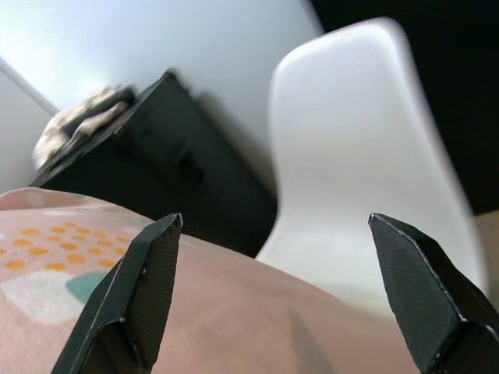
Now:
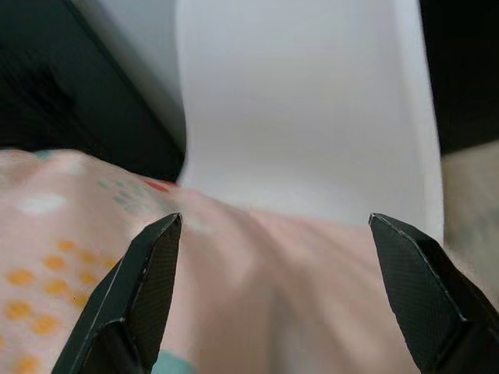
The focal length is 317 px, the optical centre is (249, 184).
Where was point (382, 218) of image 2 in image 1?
on the gripper
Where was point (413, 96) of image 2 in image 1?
[413, 173]
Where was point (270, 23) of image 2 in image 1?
[317, 130]
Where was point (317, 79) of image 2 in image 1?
[353, 163]
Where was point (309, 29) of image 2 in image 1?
[341, 133]
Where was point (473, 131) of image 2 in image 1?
out of view
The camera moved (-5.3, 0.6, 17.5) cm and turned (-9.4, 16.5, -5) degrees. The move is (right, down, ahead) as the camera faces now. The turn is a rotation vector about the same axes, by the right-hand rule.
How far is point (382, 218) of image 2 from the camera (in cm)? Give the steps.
In image 1: it moves with the camera, so can't triangulate
Depth ≈ 10.8 cm
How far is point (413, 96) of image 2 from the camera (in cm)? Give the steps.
In image 1: (413, 173)
Lens distortion: small
Corrected for the turn = (413, 173) rotated by (9.4, -16.5, 5) degrees = (314, 133)
Shift in x = 314 - 413 = -99 px
Pixels from centre = 314 - 249 = 65 px
Depth = (focal length · move right - pixels from centre · move ahead) / shift = (317 · (-5.3) - 65 · 17.5) / (-99) = (-1680.1 - 1137.5) / (-99) = -2817.6 / (-99) = 28.5 cm
